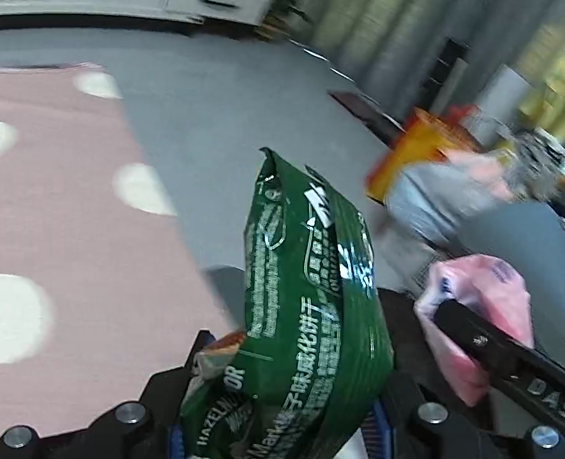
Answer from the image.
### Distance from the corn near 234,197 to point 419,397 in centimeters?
not in the image

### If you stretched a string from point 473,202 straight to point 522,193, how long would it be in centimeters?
37.9

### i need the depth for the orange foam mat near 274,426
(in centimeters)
no orange foam mat in view

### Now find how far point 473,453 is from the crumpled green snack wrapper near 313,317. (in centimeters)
4.5

